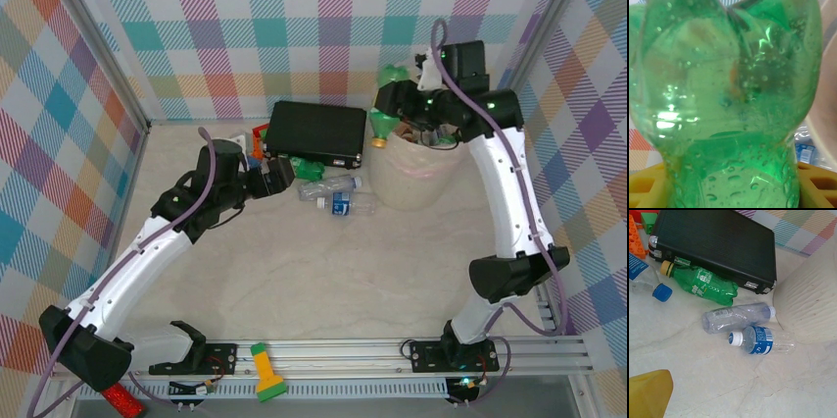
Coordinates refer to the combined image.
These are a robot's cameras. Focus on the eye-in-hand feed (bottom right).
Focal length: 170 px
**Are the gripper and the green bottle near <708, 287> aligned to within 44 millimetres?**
No.

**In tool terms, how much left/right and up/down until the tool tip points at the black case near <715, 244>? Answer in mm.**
left by 92 / up by 46

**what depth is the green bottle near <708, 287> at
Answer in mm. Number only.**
352

